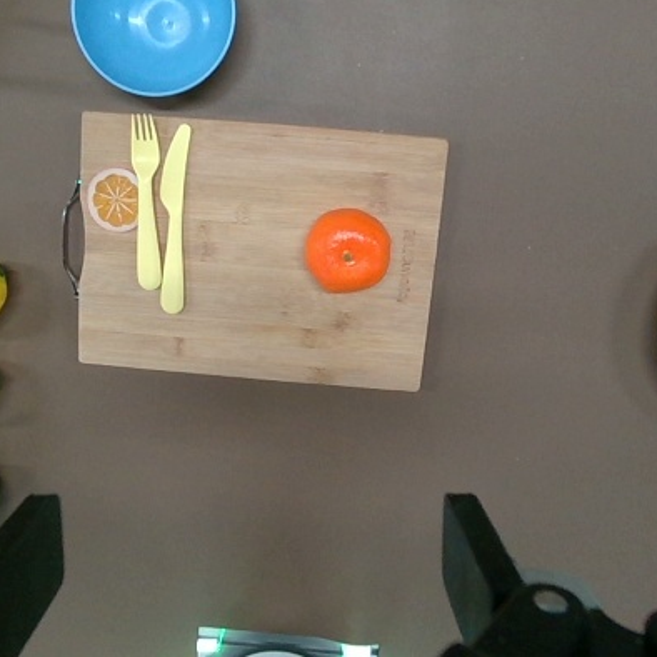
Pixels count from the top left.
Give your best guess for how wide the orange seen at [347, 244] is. 0.069 metres wide.
